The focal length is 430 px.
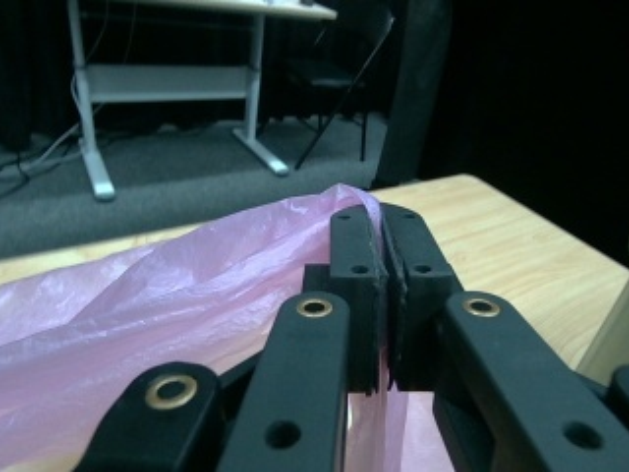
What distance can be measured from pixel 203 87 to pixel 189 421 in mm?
2180

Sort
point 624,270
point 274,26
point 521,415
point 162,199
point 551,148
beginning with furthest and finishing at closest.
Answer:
point 274,26
point 162,199
point 551,148
point 624,270
point 521,415

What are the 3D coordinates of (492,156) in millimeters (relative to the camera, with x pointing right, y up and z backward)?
(601, 269, -1404)

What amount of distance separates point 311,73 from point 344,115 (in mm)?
716

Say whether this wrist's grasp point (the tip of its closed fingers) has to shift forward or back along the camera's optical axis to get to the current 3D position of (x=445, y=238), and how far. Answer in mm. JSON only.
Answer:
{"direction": "forward", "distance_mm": 475}

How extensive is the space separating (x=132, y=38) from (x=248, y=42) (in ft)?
1.788

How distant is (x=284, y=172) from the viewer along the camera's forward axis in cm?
206.5

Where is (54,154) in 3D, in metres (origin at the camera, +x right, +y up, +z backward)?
(-1.120, 0.352, -1.895)

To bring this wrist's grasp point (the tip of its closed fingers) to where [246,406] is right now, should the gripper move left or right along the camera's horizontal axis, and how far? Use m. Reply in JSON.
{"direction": "left", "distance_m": 0.025}

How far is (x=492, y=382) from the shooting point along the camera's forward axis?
0.057 meters

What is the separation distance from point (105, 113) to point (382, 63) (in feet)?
4.496

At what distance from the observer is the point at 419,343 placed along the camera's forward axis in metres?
0.083

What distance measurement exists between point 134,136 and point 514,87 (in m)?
1.758

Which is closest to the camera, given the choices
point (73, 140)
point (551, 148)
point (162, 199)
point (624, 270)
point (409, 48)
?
point (624, 270)

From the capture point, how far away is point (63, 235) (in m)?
1.485

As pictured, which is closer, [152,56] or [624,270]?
[624,270]

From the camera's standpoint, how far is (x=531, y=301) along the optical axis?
0.500 metres

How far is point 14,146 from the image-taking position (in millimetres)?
1861

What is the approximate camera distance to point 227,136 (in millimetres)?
2346

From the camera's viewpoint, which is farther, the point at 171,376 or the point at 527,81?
the point at 527,81

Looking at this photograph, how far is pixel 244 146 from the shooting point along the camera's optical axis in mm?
2289

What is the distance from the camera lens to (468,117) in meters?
1.474

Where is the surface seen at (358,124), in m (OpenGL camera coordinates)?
(0.299, 0.740, -2.832)

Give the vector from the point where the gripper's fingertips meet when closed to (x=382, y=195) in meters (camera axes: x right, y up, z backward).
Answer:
(0.091, 0.071, -0.554)

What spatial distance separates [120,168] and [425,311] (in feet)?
6.666

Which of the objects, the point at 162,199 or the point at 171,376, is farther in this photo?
the point at 162,199

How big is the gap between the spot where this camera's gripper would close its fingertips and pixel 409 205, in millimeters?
555
